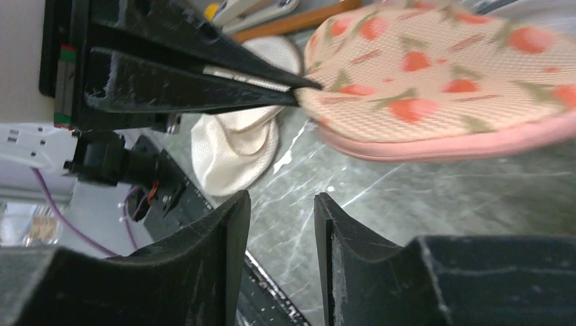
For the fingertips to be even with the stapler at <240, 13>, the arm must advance 15.7 inches.
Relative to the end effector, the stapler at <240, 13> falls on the left.
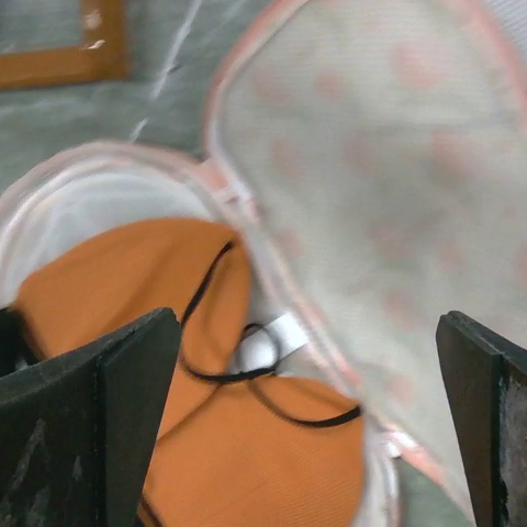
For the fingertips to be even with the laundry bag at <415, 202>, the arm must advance 4.9 inches.
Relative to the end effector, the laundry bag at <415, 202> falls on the right.
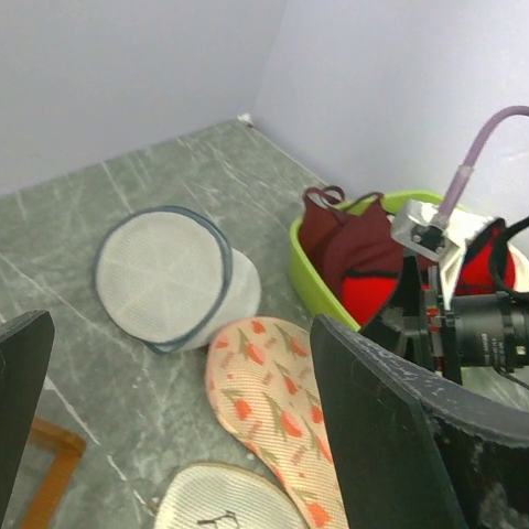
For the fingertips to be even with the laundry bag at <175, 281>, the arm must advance 10.5 inches.
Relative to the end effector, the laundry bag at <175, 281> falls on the left.
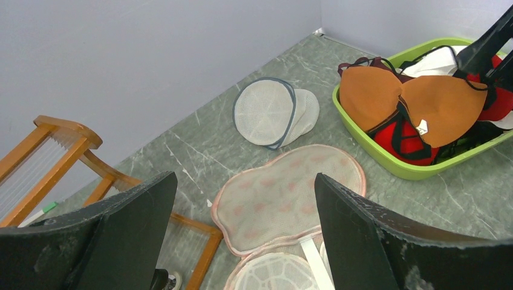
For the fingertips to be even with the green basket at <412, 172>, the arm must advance 6.6 inches.
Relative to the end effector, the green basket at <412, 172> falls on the right.
